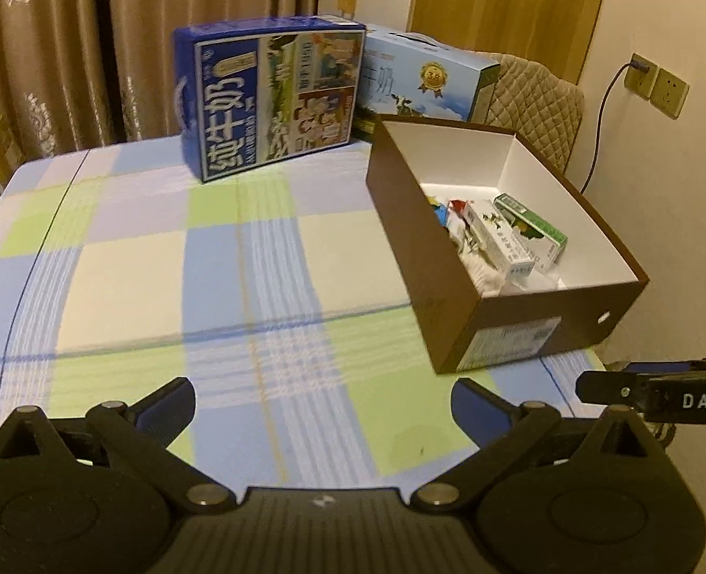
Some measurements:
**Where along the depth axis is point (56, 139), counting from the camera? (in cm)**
125 cm.

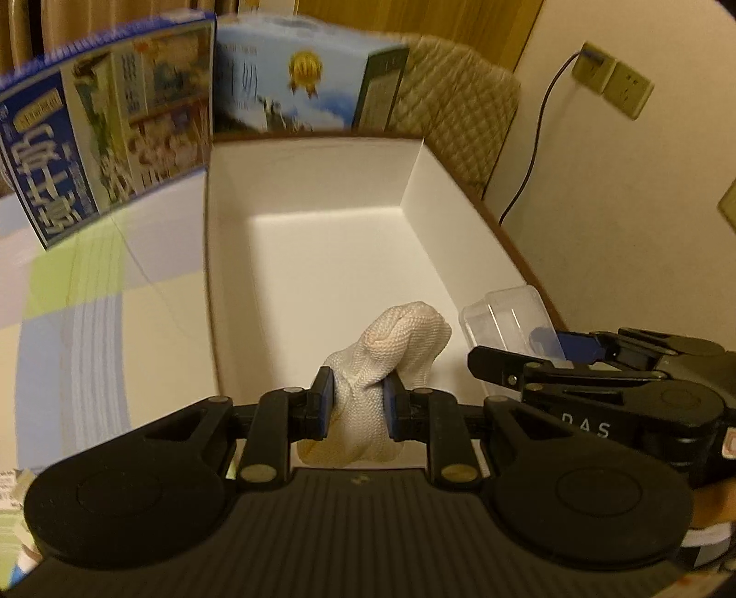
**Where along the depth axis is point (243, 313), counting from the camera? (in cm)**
32 cm.

